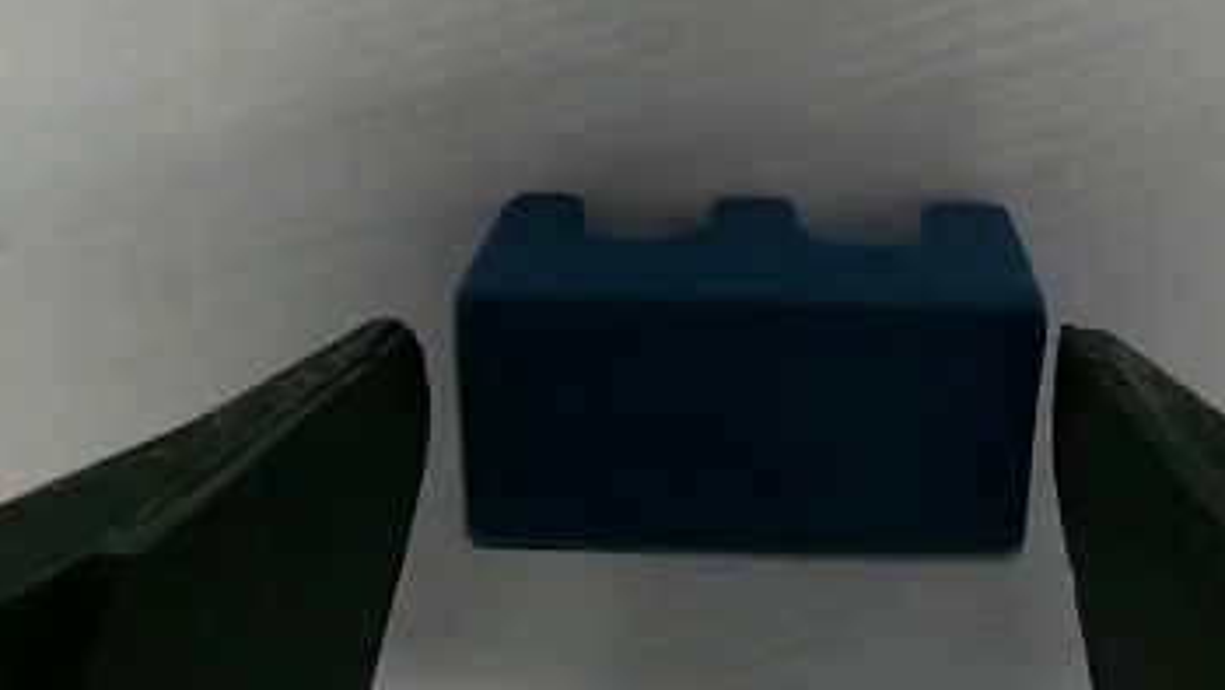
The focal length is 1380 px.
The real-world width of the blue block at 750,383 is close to 40 millimetres.
